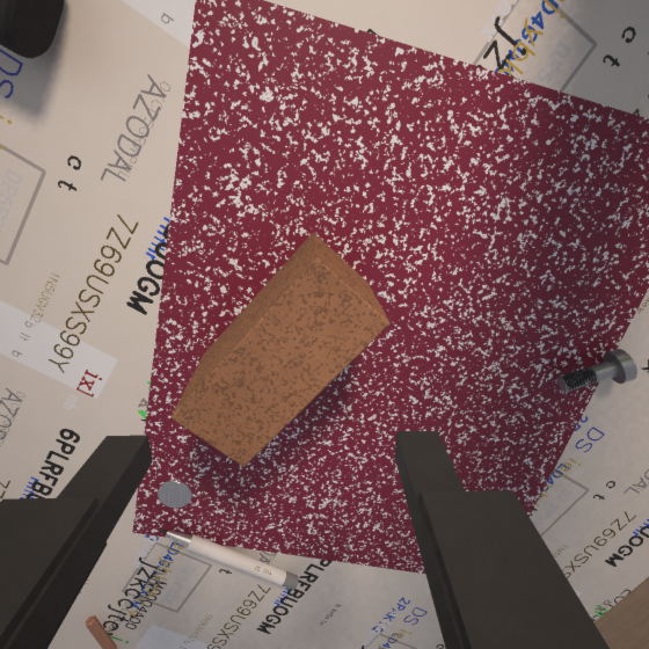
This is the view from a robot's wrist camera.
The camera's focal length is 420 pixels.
What distance separates the box at x=281, y=352 from the camera? (Unit: inches) A rough figure will do.
The box at x=281, y=352 sits 8 inches from the camera.
Is the marker at x=234, y=559 set back farther from the camera than point x=172, y=310?
yes
How far does the camera sit from point x=588, y=225? (Unit: inches) A rough figure will do.
The z-distance from the camera to point x=588, y=225 is 11 inches.
Does the bolt at x=607, y=369 sit beyond the 20 inches mark from the camera?
no
How far away does point x=300, y=507 sit from the point where this was shot? (Unit: inches) A rough figure will do.
Point x=300, y=507 sits 13 inches from the camera.
is point x=73, y=146 further away than 20 inches from cam
no
what depth is the coin at x=174, y=494 at
(Unit: inches) A rough figure will do.
Seen from the camera, the coin at x=174, y=494 lies at a depth of 13 inches.
How far are the box at x=281, y=352 and the marker at x=234, y=559 from each other? (Unit: inches) A rough figure will do.
The 3D distance between the box at x=281, y=352 and the marker at x=234, y=559 comes to 9 inches.
